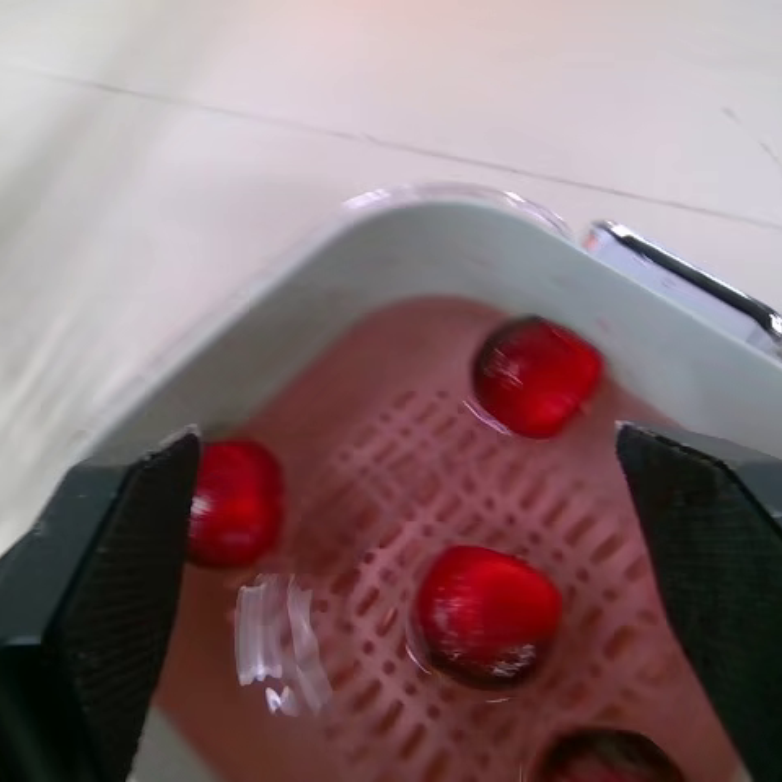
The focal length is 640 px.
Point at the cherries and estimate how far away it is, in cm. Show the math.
Location: (487, 606)
Endpoints: (418, 593), (549, 643)
Apparent size = √((549 - 418)² + (643 - 593)²) = 140 px
Physical size ≈ 2.9 cm
Distance = focal length · physical size / apparent size = 640 · 2.9 / 140 = 13.3 cm
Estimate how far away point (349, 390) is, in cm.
17.3
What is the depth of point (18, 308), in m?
0.25
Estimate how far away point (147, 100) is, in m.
0.30
